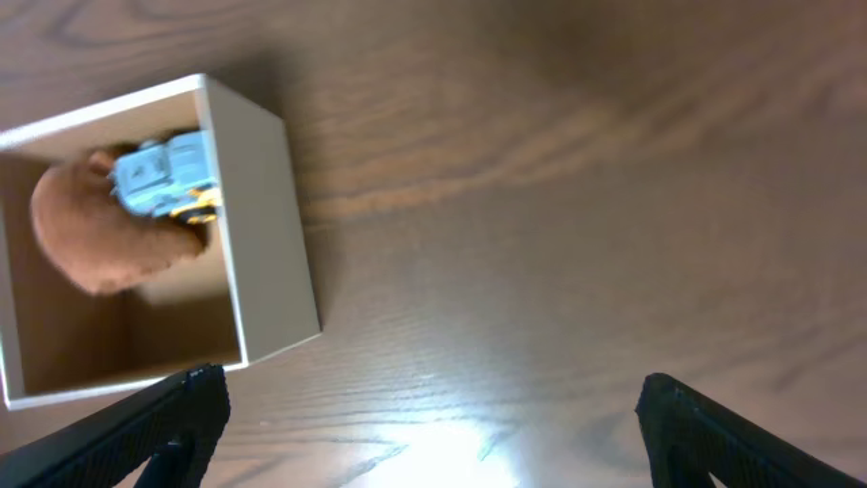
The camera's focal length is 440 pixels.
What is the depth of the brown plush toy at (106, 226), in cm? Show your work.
Actual span ≈ 10.2 cm
Opposite edges: (58, 165), (147, 277)
Span in the image = √((147 − 58)² + (277 − 165)²) = 143 px
Depth = focal length × actual span / span in the image = 440 × 10.2 / 143 = 31.4 cm
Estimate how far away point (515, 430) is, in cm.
33.1
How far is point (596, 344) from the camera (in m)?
0.322
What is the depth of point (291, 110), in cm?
37.2
